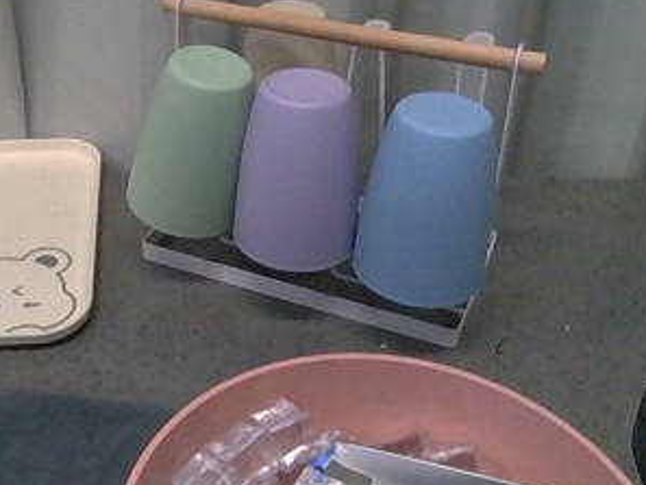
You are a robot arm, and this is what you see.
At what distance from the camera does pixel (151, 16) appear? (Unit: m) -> about 0.653 meters
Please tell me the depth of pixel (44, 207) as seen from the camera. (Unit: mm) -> about 663 millimeters
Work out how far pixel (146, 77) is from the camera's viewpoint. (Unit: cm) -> about 68.5 centimeters
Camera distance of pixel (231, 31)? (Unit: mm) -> about 605 millimeters
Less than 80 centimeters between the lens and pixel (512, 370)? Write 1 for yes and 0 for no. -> 1
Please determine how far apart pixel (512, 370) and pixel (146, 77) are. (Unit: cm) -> about 35.6 centimeters
